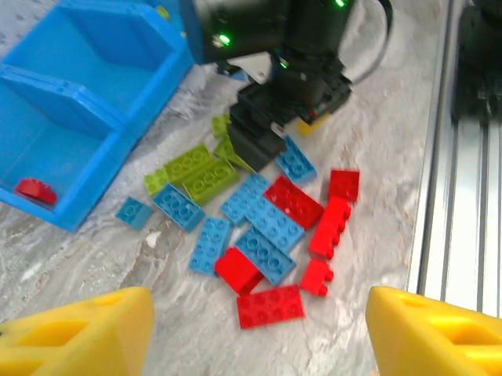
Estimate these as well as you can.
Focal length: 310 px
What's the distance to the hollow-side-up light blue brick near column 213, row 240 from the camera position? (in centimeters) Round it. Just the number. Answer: 34
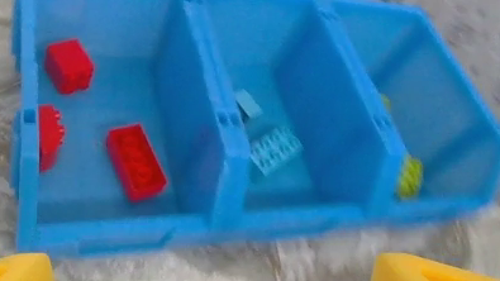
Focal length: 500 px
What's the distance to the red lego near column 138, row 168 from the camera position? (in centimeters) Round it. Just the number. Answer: 43
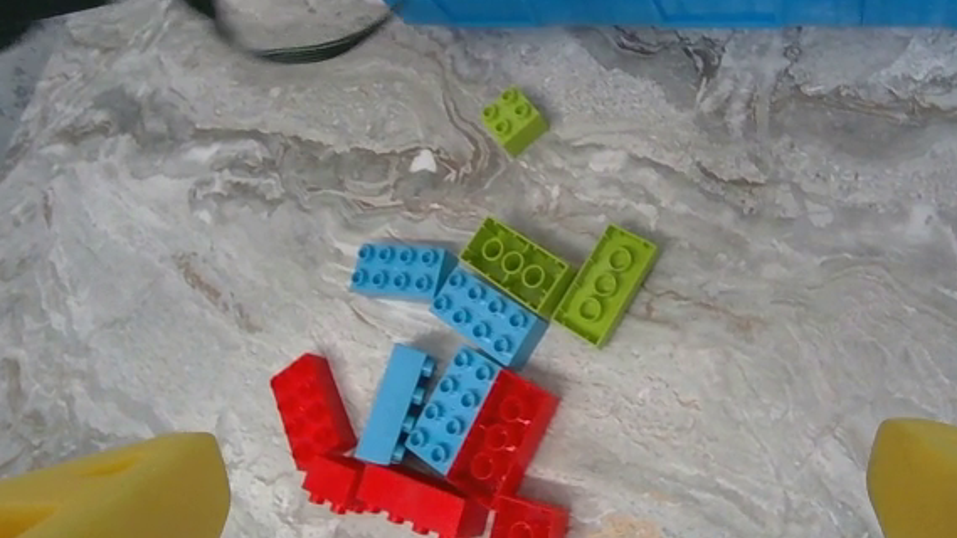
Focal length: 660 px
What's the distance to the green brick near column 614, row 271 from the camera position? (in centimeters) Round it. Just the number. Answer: 36
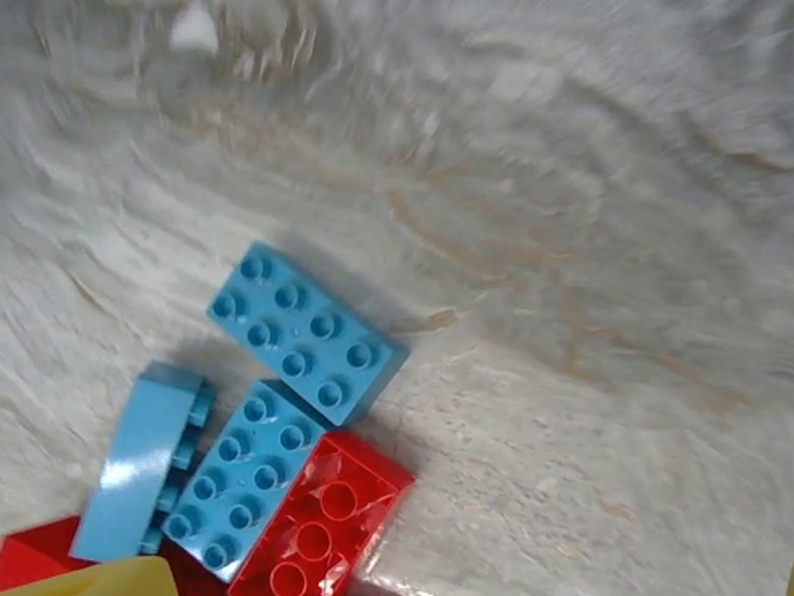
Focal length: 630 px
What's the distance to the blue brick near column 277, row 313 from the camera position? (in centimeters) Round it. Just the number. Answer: 21
